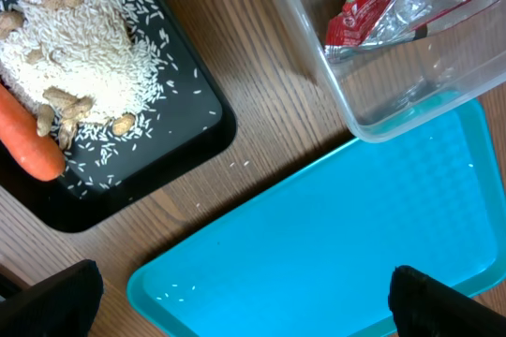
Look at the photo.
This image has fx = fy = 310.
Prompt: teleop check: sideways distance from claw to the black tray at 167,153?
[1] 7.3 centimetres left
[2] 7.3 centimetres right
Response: 1

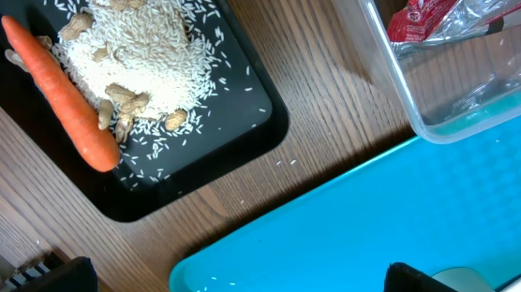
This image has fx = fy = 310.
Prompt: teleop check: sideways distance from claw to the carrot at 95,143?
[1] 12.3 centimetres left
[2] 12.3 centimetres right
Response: 1

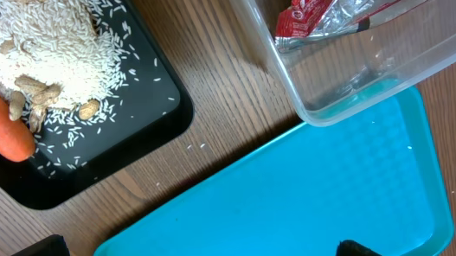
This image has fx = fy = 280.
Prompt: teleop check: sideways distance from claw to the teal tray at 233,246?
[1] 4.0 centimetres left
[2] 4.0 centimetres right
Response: 2

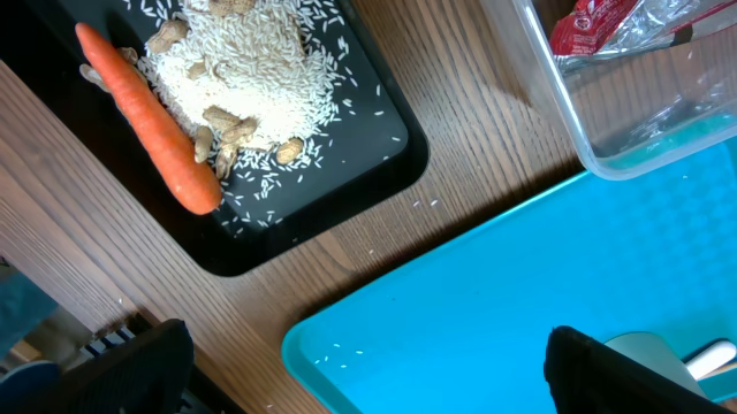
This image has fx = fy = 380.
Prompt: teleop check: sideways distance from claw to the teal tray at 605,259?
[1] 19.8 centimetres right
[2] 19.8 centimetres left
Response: 1

